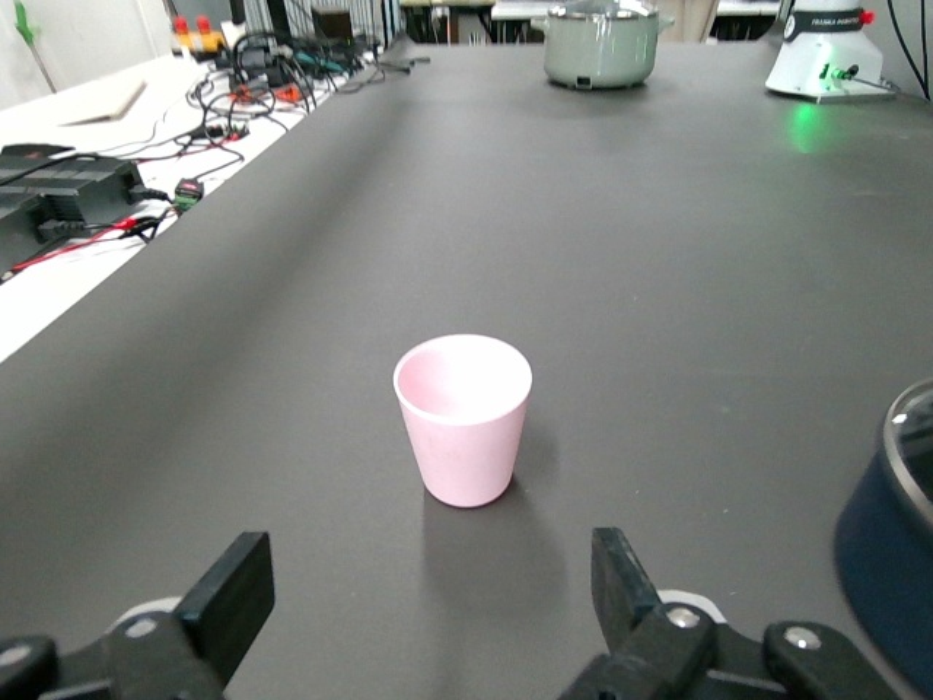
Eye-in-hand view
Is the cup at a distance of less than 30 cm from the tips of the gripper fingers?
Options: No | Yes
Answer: Yes
